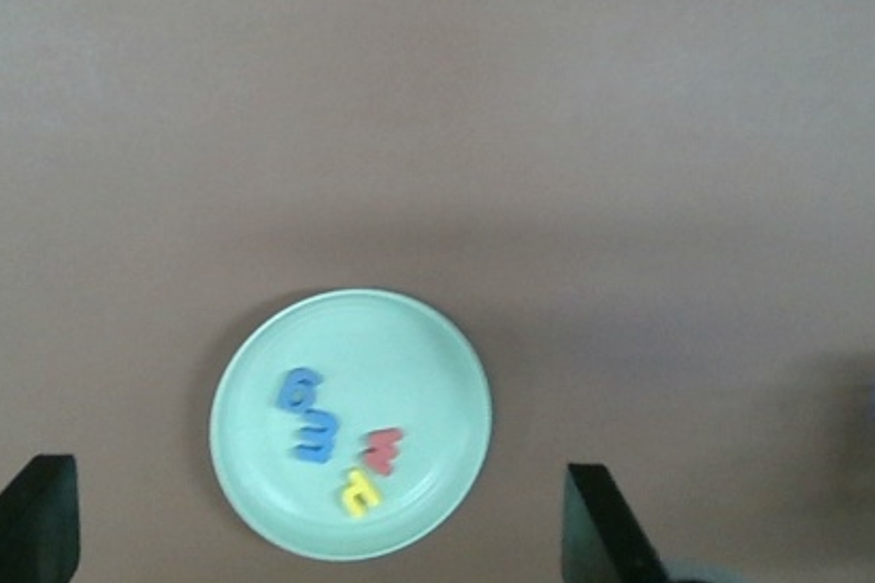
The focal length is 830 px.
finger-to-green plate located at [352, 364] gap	444 mm
